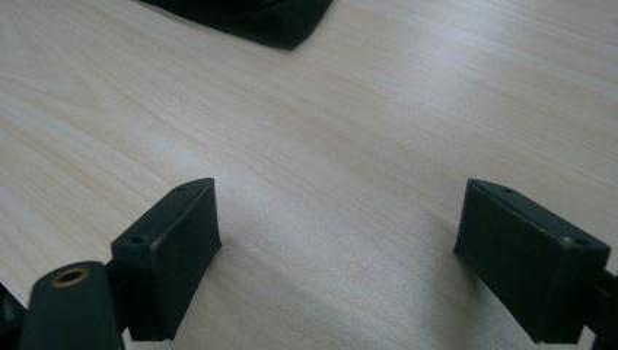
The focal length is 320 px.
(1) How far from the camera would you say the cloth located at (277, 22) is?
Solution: 157mm
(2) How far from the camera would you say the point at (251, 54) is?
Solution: 159mm
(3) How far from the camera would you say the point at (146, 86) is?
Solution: 148mm
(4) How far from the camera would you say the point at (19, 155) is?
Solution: 129mm
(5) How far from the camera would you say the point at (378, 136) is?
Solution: 134mm
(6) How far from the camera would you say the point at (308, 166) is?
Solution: 126mm
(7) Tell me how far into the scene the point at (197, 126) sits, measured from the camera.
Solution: 136mm
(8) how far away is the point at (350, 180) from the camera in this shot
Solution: 123mm
